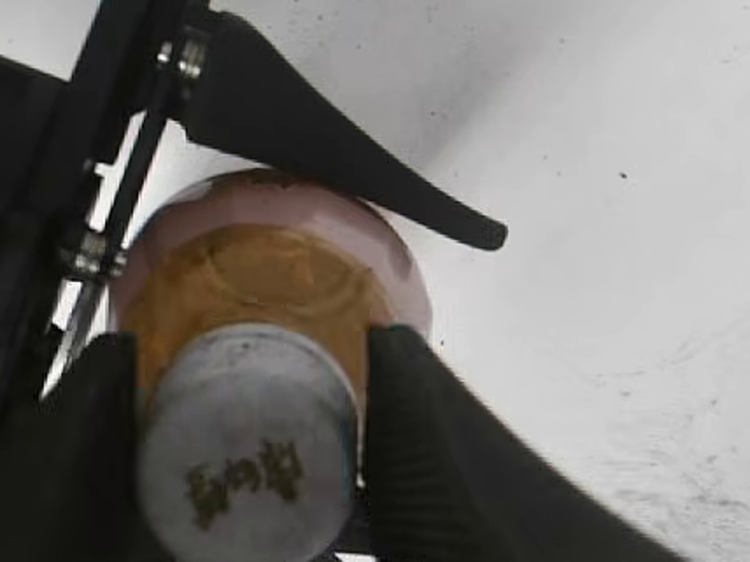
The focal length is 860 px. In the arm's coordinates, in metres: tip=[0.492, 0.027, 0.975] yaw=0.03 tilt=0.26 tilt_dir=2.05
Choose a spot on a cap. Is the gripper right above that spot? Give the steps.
Cap: at (249, 473)
Spot straight below the gripper: (253, 394)
Gap right in the image ≈ 0.001 m
Gap up in the image ≈ -0.003 m
Image right, in the arm's axes = (cos(yaw), sin(yaw)) = (cos(0.03), sin(0.03)) = (1.000, 0.030)
Image up, in the arm's axes = (-sin(yaw), cos(yaw)) = (-0.030, 1.000)
Move = gap right × image right + gap up × image up = 0.001 × (1.000, 0.030) + (-0.003) × (-0.030, 1.000) = (0.001, -0.003) m
New position = tip + move = (0.492, 0.027) + (0.001, -0.003) = (0.493, 0.024) m
Distance to move = √(0.001² + (-0.003)²) = 0.003 m
Lined up (within 0.02 m)? 0.003 < 0.02, so yes
